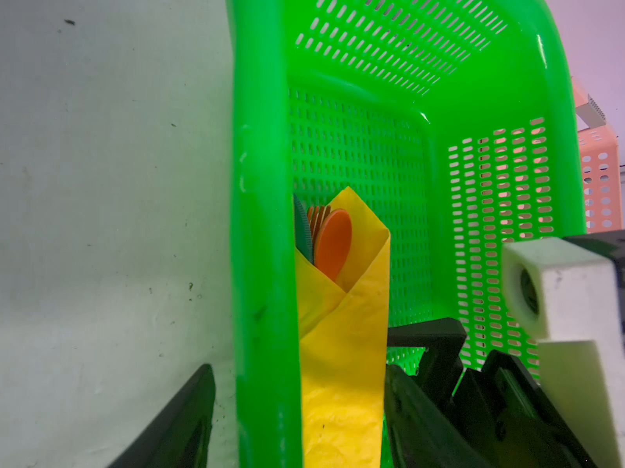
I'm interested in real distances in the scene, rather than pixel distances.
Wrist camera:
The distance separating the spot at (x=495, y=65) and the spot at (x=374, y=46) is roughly 10.7 centimetres.
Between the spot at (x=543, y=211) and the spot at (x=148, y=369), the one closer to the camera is the spot at (x=148, y=369).
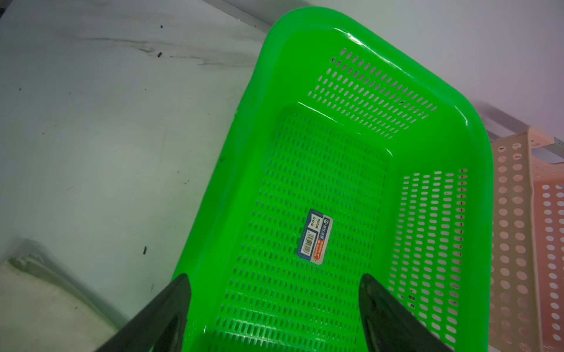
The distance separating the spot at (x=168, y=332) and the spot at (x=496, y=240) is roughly 39.5 centimetres.
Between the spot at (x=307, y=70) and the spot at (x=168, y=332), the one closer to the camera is the spot at (x=168, y=332).
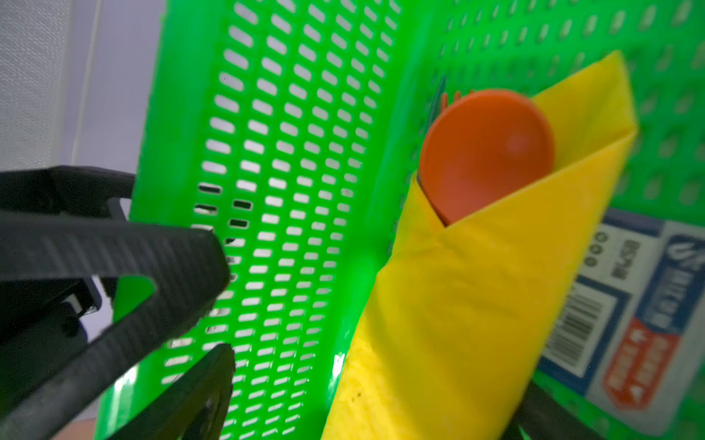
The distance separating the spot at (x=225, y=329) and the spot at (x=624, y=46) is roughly 18.0 centimetres.
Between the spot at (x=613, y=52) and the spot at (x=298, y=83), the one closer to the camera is the spot at (x=613, y=52).
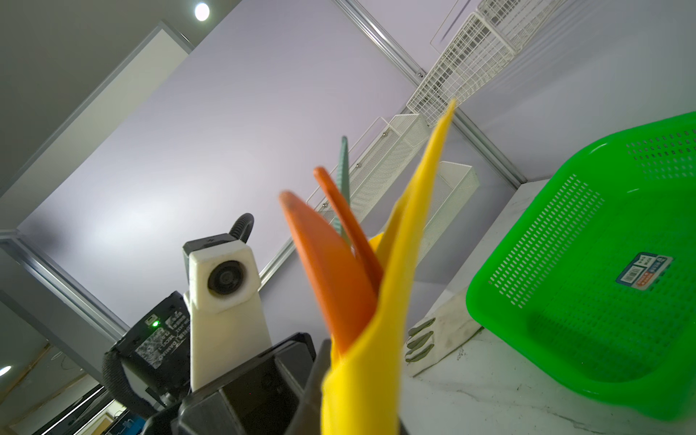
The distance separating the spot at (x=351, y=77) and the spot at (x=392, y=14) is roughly 17.8 centimetres.
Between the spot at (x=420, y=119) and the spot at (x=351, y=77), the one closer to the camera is the spot at (x=420, y=119).
